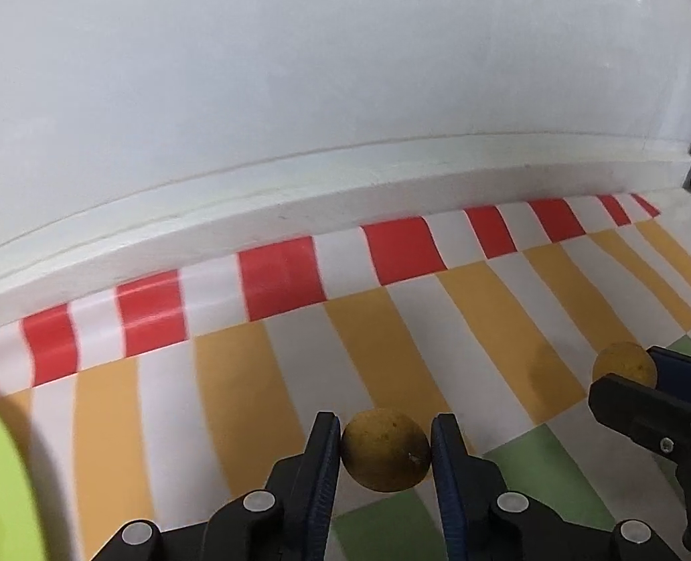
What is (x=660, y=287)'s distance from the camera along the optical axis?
0.778ft

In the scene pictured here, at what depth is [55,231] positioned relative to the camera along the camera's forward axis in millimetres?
179

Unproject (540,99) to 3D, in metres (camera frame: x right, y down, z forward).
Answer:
(0.134, -0.133, 0.249)

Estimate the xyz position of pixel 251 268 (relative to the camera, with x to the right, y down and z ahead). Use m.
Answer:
(-0.051, -0.007, 0.219)

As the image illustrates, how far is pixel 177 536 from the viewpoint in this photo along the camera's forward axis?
0.066 meters

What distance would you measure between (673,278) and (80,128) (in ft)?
1.296

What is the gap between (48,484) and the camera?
134 mm

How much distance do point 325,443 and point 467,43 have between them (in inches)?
8.69

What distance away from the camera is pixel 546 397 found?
0.573 ft

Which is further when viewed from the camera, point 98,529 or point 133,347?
point 133,347

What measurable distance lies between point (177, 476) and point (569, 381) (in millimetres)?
190

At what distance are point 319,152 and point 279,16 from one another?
81 millimetres

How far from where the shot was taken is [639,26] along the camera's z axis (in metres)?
0.223

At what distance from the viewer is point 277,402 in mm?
174

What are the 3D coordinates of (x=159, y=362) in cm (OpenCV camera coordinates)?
(-9.4, 3.9, 18.8)

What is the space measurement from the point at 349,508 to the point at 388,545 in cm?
2.1

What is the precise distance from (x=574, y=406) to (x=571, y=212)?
0.576 feet

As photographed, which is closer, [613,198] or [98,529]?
[98,529]

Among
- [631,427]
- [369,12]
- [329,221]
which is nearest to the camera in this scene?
[631,427]

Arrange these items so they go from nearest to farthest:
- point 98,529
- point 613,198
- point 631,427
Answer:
point 631,427 → point 98,529 → point 613,198

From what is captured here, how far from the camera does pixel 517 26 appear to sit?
0.666 feet

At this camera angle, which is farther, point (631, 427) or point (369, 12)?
point (369, 12)

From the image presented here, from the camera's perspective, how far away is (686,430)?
82 millimetres
